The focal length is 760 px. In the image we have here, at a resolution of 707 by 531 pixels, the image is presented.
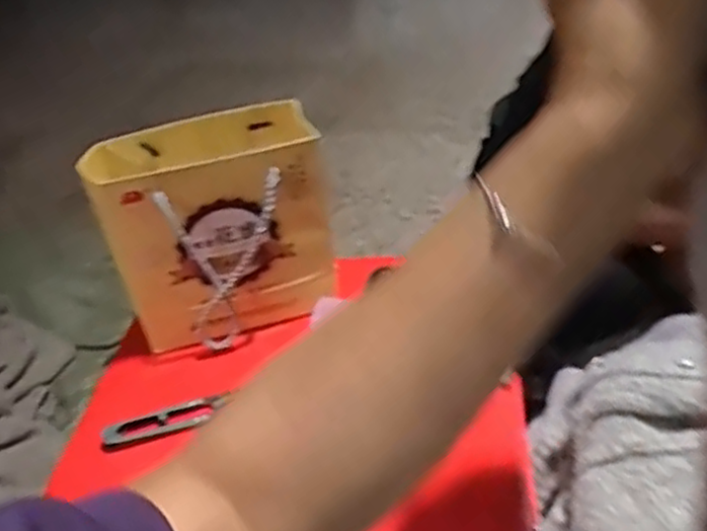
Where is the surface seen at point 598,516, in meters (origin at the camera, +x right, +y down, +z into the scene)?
(0.173, 0.178, 0.537)

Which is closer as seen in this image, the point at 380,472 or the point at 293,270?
the point at 380,472

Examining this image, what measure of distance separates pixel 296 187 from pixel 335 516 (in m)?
0.293

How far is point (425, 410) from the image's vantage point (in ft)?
0.930

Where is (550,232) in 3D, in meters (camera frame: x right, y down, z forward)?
(0.067, -0.011, 0.258)

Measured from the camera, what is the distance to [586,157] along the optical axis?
0.815 feet

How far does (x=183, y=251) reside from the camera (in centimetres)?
53.4

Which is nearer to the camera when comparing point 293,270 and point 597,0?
point 597,0

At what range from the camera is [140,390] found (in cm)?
56.2

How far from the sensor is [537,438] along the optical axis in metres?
0.706

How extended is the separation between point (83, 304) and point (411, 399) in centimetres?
131.2

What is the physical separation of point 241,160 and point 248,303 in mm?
118

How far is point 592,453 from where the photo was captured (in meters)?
0.568

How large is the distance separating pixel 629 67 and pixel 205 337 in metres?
0.410

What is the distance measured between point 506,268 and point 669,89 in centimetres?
7.9

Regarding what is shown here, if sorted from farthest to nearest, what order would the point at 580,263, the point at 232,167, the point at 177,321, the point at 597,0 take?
the point at 177,321, the point at 232,167, the point at 580,263, the point at 597,0

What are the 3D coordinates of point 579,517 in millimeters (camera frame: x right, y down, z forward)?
(162, 180, 542)

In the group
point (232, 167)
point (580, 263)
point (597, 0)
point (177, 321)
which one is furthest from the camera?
point (177, 321)

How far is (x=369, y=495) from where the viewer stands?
0.291 metres

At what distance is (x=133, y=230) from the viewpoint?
0.518 meters

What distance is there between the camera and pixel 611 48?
0.786 feet

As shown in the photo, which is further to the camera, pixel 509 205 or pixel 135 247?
pixel 135 247

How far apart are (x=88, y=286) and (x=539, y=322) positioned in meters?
1.332
